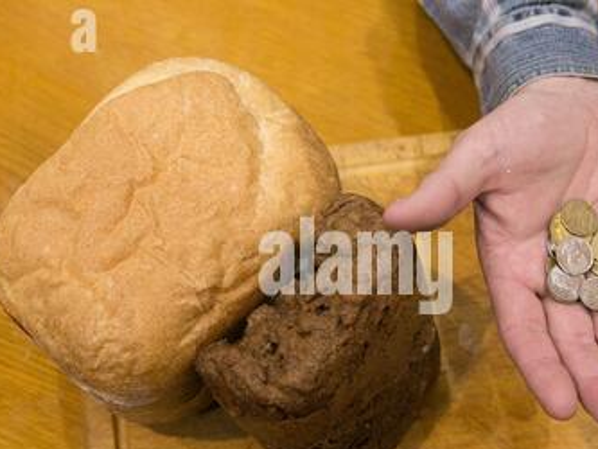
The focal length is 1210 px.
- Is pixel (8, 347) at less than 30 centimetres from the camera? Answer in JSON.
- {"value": false}
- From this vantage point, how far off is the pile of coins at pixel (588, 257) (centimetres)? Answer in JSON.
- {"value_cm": 61.1}
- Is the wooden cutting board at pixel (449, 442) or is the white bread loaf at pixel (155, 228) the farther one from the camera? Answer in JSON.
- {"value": "wooden cutting board"}
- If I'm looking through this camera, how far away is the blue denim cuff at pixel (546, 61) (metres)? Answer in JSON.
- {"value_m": 0.675}
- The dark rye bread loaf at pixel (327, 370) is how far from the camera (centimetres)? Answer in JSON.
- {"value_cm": 55.6}
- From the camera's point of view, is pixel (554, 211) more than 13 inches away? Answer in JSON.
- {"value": true}
